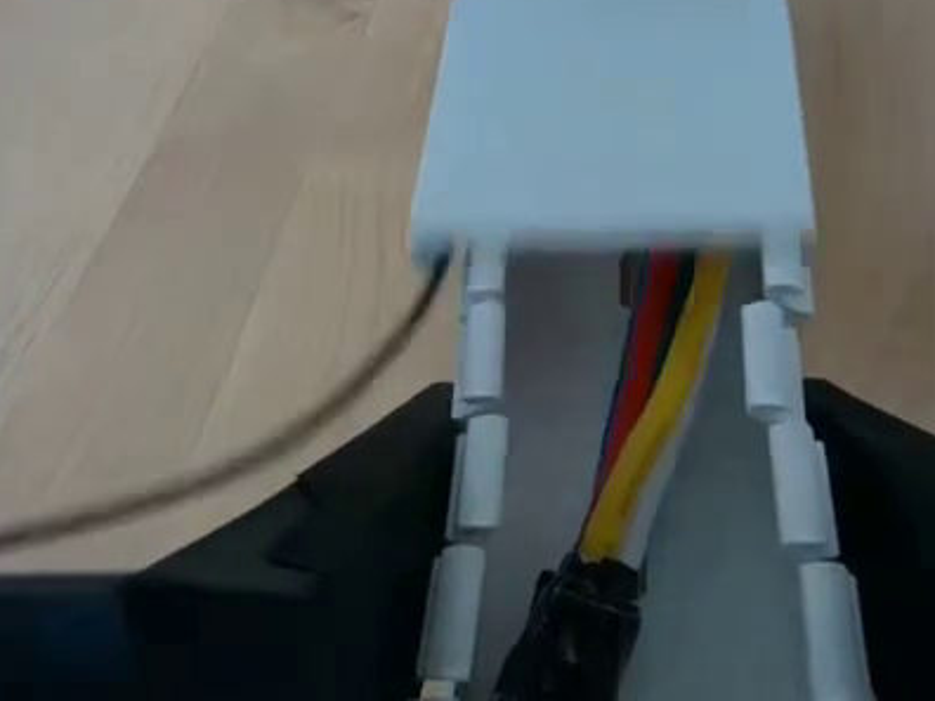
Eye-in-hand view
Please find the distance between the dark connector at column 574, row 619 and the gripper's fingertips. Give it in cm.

3.0 cm

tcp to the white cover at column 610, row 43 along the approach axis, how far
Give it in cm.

1.7 cm

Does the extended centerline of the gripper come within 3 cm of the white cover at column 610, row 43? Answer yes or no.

No

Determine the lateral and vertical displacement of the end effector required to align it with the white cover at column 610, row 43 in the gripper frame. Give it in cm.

0.4 cm left and 5.0 cm up

